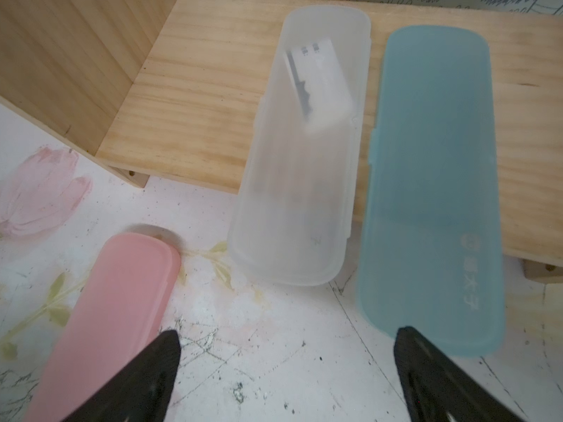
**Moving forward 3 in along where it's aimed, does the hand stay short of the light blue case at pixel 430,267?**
No

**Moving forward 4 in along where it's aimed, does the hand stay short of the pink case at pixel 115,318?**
No

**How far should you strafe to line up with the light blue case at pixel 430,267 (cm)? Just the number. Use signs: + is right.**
8.0

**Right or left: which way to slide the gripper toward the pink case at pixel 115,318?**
left

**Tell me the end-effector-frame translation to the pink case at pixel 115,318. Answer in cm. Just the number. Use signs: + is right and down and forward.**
[-14.7, 8.4, 7.8]

